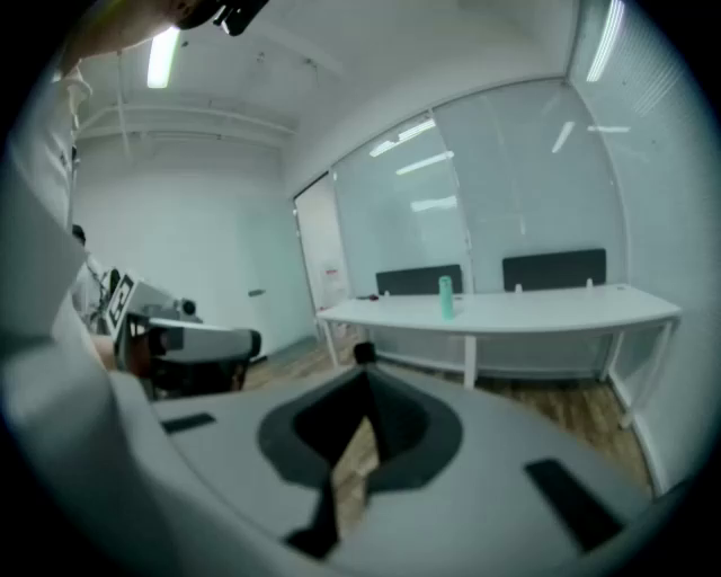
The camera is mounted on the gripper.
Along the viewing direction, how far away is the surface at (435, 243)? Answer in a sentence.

From where the picture was taken, the surface at (435, 243) is about 1.300 meters away.

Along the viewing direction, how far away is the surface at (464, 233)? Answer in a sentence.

The z-distance from the camera to the surface at (464, 233) is 1.144 meters.

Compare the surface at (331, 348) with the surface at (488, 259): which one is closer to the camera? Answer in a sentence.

Between the surface at (331, 348) and the surface at (488, 259), the one that comes first in depth is the surface at (488, 259).

